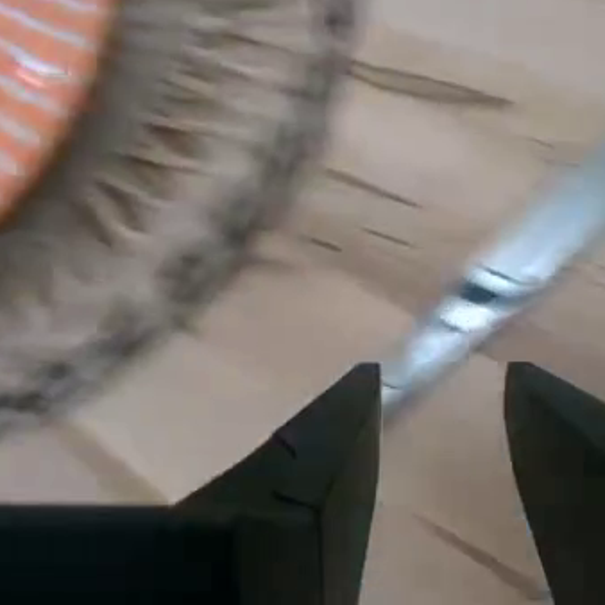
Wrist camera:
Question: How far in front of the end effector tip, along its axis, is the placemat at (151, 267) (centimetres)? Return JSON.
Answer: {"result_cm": 8.5}

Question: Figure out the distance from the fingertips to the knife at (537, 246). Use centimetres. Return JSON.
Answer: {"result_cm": 7.0}

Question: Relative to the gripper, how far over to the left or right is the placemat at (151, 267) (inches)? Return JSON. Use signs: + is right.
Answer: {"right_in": -3.5}

